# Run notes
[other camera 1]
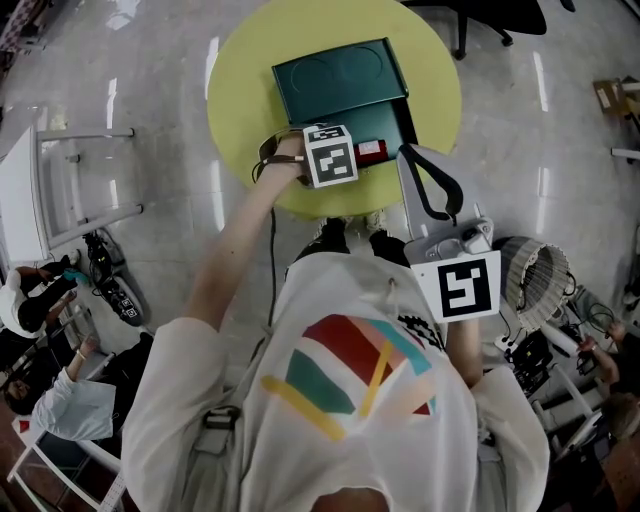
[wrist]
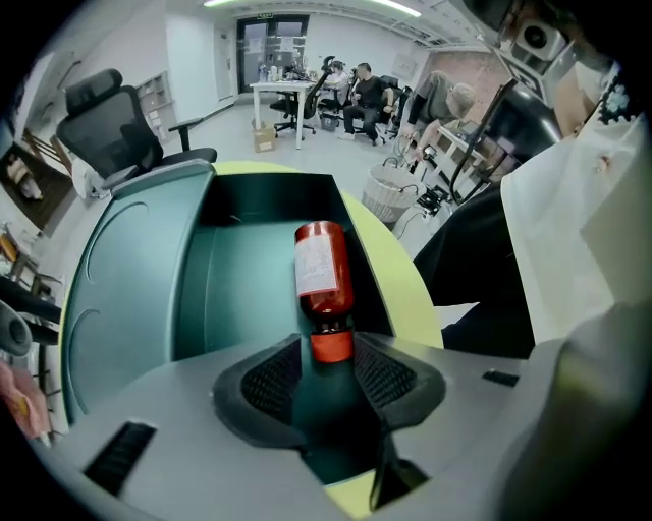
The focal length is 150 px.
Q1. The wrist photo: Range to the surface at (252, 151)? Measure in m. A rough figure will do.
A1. About 1.5 m.

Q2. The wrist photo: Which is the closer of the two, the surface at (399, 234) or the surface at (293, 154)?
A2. The surface at (399, 234).

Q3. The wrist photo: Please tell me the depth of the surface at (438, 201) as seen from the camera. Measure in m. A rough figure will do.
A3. About 1.4 m.

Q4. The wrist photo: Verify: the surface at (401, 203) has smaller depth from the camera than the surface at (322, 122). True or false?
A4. True.

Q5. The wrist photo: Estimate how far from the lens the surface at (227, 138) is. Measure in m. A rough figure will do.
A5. About 1.7 m.

